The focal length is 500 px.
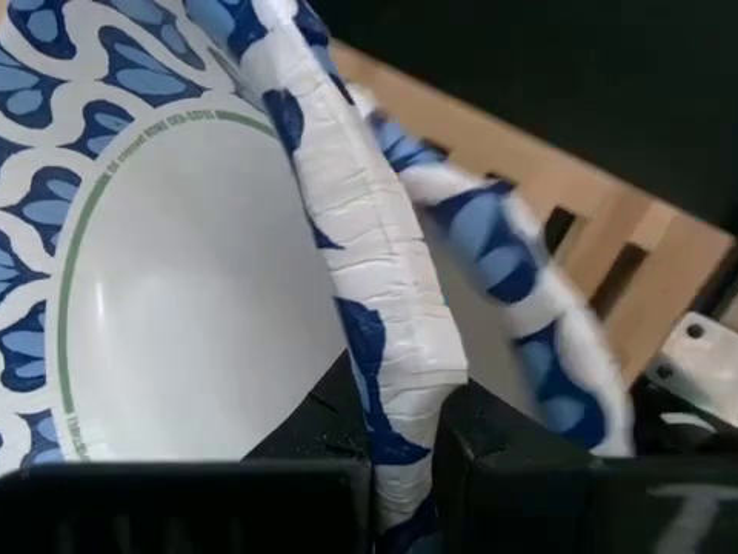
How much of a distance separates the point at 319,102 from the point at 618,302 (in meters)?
0.15

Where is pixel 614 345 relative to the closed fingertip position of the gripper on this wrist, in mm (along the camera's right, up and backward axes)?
(83, -7, -76)

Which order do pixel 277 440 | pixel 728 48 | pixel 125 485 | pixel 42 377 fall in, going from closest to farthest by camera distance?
pixel 125 485 → pixel 277 440 → pixel 42 377 → pixel 728 48

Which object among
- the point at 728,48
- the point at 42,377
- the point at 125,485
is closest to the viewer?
the point at 125,485

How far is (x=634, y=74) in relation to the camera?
0.31 metres

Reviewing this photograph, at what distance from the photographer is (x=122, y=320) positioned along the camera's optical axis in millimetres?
167

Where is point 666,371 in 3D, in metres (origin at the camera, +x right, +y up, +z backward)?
(0.189, -0.060, -0.323)

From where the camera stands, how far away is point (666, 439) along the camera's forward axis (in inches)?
11.04

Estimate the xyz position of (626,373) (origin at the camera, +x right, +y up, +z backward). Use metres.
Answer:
(0.095, -0.036, -0.188)

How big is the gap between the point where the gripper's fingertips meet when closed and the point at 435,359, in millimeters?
37

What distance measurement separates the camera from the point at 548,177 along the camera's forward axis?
0.18 meters

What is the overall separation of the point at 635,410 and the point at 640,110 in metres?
0.19

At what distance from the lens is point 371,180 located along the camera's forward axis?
7.4 cm

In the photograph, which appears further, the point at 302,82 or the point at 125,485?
the point at 302,82

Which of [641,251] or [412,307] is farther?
[641,251]

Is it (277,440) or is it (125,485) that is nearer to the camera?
(125,485)

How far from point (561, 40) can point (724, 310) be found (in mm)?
194

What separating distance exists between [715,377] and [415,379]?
322 millimetres

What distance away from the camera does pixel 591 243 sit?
17.9cm

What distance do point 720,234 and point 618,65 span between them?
0.608 ft

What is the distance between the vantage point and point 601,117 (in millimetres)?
319

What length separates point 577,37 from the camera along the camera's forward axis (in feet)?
1.03

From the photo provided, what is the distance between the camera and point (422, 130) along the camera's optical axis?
0.18 m

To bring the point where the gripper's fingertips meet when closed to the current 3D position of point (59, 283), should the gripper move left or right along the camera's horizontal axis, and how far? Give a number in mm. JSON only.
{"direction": "left", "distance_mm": 111}

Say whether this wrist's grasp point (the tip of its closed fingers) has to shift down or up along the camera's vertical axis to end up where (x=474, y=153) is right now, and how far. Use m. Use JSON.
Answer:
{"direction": "up", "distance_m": 0.063}

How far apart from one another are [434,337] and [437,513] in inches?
1.01

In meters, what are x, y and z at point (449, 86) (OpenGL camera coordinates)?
(0.054, 0.127, -0.336)
